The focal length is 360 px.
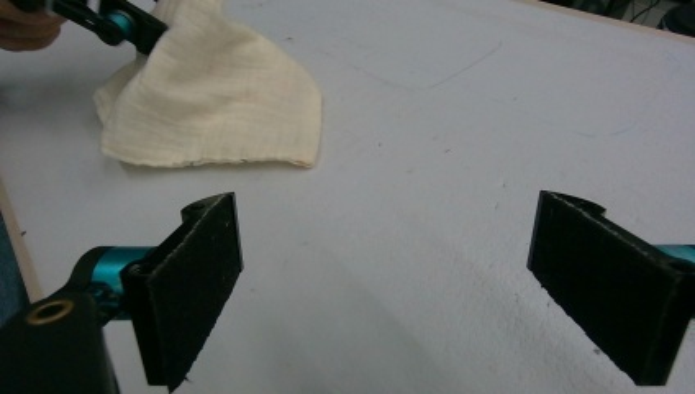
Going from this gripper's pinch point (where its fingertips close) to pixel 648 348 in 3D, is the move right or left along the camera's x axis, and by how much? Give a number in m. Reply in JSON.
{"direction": "right", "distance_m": 0.047}

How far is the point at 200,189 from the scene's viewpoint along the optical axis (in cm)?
21.7

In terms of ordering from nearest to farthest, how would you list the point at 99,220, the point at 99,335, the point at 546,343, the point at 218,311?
the point at 99,335, the point at 218,311, the point at 546,343, the point at 99,220

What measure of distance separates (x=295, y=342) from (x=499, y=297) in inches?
3.64

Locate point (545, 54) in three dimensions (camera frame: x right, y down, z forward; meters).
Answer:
(0.180, -0.128, 0.321)

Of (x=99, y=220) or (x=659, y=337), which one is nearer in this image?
(x=659, y=337)

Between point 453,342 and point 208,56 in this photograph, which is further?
point 208,56

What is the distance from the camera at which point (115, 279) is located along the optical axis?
2.71 inches

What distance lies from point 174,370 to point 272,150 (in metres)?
0.178

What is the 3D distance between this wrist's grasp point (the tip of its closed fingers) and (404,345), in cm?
6.7

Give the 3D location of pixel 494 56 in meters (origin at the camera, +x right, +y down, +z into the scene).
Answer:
(0.133, -0.127, 0.321)

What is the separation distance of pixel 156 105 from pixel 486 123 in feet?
0.727

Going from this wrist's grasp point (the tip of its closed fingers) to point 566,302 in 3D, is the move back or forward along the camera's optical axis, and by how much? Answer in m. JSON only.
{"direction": "back", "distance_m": 0.026}

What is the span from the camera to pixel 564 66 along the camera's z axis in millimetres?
304

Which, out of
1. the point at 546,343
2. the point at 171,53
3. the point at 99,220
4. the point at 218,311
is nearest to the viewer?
the point at 218,311

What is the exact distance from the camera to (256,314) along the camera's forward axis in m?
0.160

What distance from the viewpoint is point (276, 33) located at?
0.374 m

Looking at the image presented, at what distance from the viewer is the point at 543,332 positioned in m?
0.149

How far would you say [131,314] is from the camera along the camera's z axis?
2.49 inches

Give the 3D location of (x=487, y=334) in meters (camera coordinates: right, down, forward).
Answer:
(0.059, 0.058, 0.150)

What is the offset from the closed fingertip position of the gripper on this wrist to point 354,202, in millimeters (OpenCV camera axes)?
(-4, -3, 92)

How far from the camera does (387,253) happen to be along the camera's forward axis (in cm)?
18.0

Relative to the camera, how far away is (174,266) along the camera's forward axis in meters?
0.069

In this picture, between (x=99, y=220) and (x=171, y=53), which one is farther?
(x=171, y=53)

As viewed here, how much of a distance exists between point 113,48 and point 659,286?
18.00 inches

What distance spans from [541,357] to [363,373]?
0.237 ft
